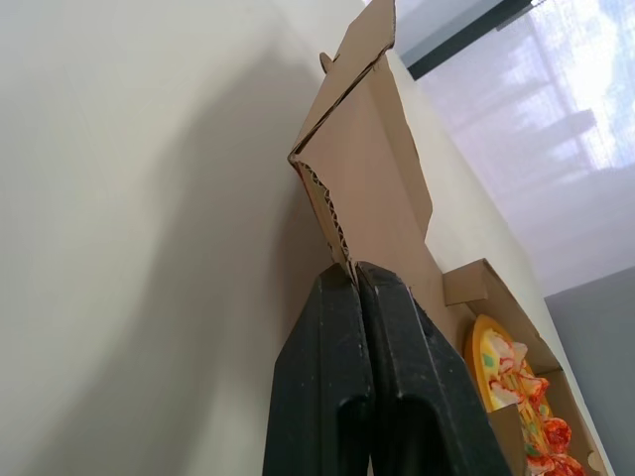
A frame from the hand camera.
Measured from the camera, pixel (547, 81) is 31.3 inches away.
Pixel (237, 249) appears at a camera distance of 5.8 inches.
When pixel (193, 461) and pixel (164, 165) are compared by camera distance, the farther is pixel (164, 165).
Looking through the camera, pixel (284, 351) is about 2.6 inches away.
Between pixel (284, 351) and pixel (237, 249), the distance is 3.3 inches.
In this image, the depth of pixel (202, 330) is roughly 4.7 inches.
